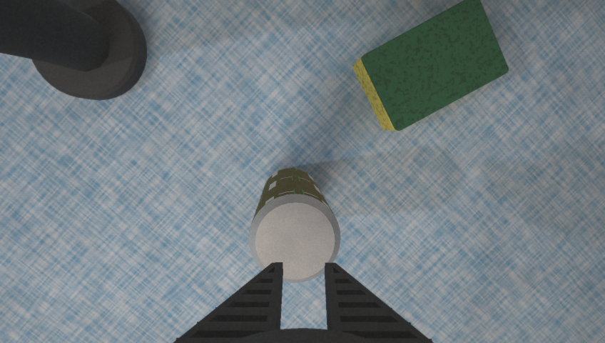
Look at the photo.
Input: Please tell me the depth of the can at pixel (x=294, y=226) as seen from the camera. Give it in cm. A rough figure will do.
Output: Somewhere near 18 cm.
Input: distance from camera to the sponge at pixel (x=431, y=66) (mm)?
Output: 269 mm.
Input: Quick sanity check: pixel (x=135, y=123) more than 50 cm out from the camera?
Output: No
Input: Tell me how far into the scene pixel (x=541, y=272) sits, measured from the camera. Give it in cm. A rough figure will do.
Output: It's 34 cm away.
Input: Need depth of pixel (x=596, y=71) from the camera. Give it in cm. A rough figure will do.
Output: Maybe 32 cm.
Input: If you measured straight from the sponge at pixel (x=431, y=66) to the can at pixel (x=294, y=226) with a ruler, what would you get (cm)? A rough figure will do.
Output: Looks like 18 cm.
